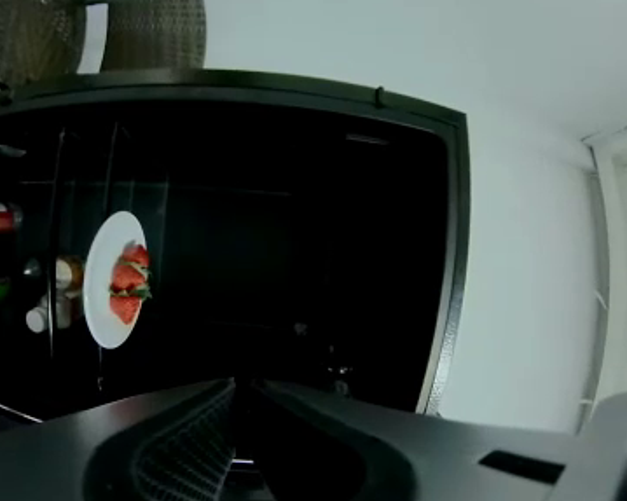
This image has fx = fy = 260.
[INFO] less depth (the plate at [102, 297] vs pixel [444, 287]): plate at [102, 297]
